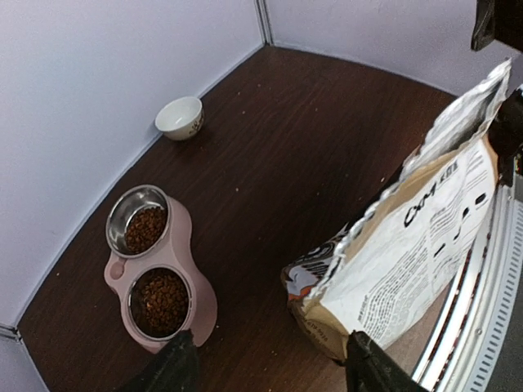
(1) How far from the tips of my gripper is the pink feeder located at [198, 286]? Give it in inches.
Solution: I estimate 12.7 inches.
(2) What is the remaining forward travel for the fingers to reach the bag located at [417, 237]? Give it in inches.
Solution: Around 3.8 inches to go.
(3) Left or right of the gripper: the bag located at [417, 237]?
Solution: The bag located at [417, 237]? right.
